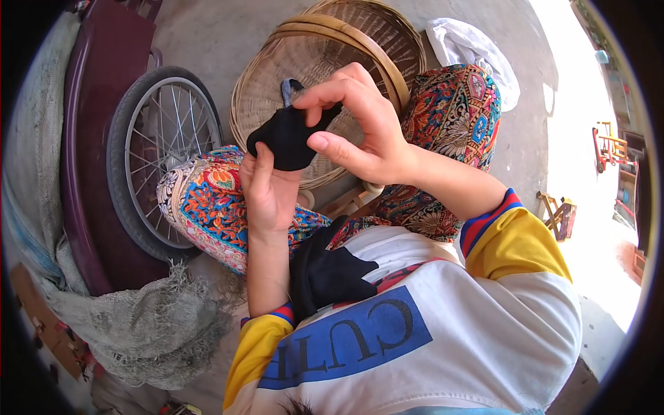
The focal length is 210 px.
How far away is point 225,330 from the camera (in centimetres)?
43.9

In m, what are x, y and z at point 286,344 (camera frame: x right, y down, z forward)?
(-0.052, 0.178, 0.221)

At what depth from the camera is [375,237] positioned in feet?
1.154

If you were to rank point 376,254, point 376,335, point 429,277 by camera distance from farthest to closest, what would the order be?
point 376,254
point 429,277
point 376,335

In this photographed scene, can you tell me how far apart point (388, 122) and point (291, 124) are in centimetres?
8.0

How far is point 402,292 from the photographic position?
0.672 feet

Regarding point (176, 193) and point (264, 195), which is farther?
point (176, 193)

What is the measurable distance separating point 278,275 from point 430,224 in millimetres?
264

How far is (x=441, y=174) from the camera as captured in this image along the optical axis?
209mm

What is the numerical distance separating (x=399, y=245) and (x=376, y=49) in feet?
0.999

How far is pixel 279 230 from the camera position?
0.253m

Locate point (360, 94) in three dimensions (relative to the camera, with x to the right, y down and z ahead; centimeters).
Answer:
(2.3, -7.7, 13.6)

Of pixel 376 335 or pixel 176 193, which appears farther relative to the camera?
pixel 176 193

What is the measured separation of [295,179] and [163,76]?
1.220 ft

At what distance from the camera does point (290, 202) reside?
0.252 m

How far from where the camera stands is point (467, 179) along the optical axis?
0.220 m

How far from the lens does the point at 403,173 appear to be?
0.636 feet

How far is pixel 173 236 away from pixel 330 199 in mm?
493

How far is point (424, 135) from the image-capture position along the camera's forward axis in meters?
0.289

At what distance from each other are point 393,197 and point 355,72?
263 millimetres

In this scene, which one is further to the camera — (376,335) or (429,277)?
(429,277)

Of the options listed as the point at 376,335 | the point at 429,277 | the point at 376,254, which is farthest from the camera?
the point at 376,254

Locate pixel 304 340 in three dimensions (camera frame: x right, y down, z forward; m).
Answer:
(-0.027, 0.162, 0.211)
